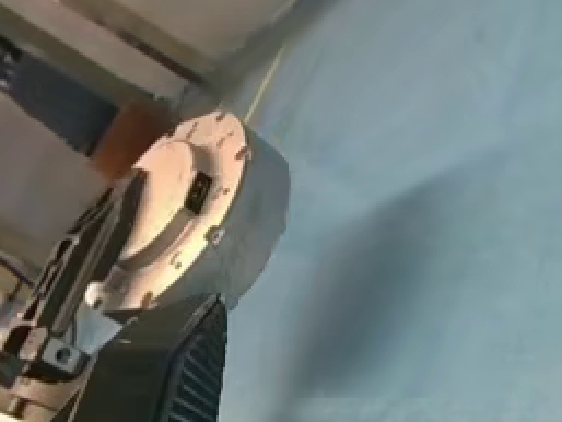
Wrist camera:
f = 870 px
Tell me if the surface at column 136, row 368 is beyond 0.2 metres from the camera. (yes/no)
no
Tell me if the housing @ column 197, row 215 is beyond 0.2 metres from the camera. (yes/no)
yes
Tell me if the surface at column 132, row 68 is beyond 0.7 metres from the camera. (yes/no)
yes
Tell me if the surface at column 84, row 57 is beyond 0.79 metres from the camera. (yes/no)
yes
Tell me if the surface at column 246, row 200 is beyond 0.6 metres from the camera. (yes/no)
no
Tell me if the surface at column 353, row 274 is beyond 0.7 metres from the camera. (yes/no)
no
